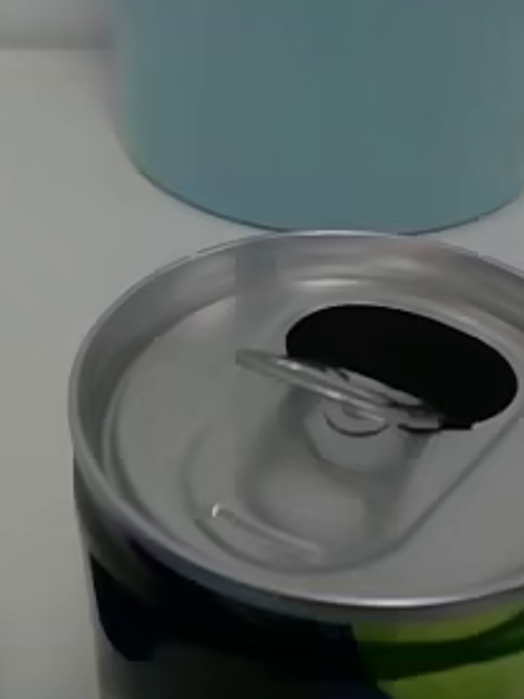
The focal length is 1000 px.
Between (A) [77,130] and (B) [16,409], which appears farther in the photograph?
(A) [77,130]

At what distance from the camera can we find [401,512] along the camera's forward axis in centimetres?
8.0

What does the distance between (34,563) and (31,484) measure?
0.077 ft

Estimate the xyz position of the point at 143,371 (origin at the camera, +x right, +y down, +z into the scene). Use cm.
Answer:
(-1.1, 0.2, 9.4)

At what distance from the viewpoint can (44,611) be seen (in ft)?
0.64

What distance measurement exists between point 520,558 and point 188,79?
24.7cm

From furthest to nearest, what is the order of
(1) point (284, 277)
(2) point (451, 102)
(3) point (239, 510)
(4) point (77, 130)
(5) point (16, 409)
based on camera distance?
(4) point (77, 130)
(2) point (451, 102)
(5) point (16, 409)
(1) point (284, 277)
(3) point (239, 510)

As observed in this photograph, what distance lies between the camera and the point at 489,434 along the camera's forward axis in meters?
0.09

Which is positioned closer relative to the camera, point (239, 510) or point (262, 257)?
point (239, 510)

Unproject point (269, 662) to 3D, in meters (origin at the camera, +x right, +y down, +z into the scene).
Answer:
(0.001, 0.024, 0.075)

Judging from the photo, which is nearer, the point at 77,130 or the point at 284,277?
the point at 284,277

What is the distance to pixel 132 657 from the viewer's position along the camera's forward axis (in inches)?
3.41

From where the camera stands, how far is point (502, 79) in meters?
0.29

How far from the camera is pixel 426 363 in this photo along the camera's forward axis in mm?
97

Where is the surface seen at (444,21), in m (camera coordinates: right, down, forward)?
(0.050, -0.090, 0.269)

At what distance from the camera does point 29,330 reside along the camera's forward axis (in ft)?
0.89

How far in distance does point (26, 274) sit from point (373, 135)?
0.11m

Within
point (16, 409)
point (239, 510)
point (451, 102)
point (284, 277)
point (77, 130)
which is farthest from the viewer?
point (77, 130)

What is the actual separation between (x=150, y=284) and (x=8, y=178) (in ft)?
0.84

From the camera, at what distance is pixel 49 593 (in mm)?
198

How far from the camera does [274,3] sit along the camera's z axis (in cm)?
27.1

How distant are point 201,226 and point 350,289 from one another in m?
0.22

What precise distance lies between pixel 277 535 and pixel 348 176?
0.750ft
